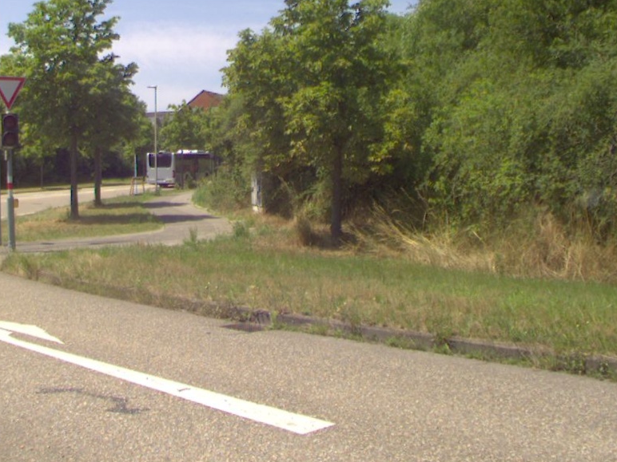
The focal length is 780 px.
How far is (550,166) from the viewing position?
14.9 meters

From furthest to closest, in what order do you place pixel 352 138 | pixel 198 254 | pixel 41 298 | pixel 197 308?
pixel 352 138 → pixel 198 254 → pixel 41 298 → pixel 197 308

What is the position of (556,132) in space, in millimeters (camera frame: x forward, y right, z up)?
(14743, 4226, 1690)

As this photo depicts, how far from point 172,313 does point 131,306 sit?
79 cm

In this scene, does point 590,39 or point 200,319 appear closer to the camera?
point 200,319

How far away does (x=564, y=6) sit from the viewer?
16.5 meters

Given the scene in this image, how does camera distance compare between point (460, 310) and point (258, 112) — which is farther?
point (258, 112)

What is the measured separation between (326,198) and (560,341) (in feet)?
47.3

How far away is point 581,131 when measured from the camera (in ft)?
49.3

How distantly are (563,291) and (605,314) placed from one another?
102 inches

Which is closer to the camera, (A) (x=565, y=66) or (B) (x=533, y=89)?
(B) (x=533, y=89)

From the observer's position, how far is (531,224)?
14.5 m

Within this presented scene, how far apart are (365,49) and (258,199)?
7.49 metres

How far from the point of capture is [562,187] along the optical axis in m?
14.5

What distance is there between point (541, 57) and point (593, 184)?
167 inches

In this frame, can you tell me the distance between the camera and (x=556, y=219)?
14.8 m

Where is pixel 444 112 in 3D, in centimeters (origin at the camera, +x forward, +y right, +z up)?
(1889, 304, 266)

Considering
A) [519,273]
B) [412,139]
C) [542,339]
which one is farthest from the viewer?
[412,139]

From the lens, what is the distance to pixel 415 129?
1676cm

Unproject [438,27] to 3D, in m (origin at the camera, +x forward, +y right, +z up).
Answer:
(25.98, 4.01, 6.26)

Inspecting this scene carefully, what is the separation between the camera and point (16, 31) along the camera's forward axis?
25.5m

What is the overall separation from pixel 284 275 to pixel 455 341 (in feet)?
14.7

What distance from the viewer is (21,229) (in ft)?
79.7
